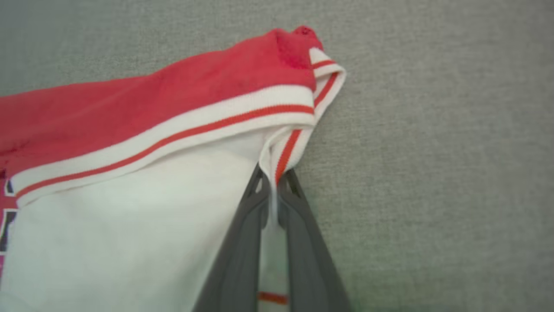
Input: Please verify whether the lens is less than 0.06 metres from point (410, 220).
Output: nope
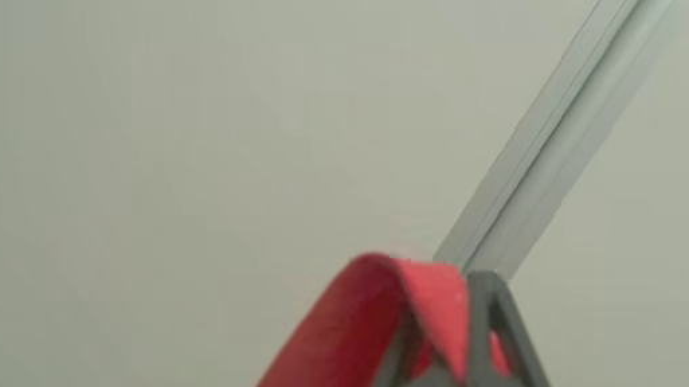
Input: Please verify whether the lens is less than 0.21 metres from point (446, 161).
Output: nope
